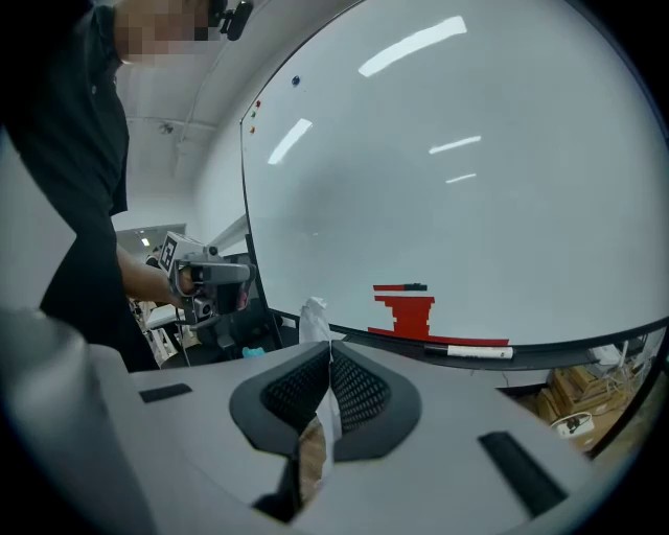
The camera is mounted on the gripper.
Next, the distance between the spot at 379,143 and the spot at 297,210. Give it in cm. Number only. 24.7
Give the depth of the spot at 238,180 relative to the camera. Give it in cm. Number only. 126.6
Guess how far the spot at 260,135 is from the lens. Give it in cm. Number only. 43.3
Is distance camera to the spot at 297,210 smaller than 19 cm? No.
